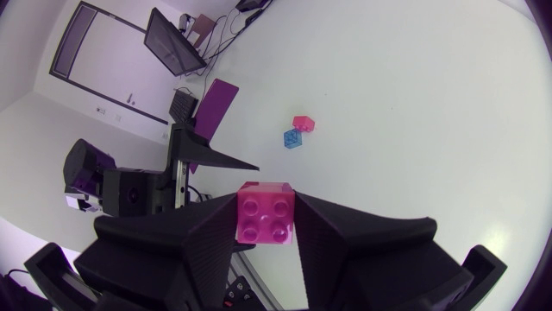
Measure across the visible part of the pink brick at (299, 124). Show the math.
Actual span: about 4.4 cm
Edge pixels: (291, 124), (314, 124)
Apparent span = 314 - 291 = 23 px
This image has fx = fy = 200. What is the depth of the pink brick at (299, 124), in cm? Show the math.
Depth = focal length * actual span / apparent span = 200 * 4.4 / 23 = 38.3 cm
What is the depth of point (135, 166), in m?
2.395
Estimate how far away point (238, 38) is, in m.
0.815
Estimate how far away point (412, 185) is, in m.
0.227
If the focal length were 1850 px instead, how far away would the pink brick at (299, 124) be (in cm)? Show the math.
Depth = focal length * actual span / apparent span = 1850 * 4.4 / 23 = 353.9 cm
